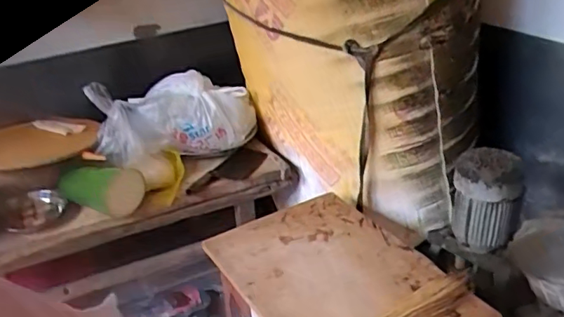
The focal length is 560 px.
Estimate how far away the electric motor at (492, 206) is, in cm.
124.6
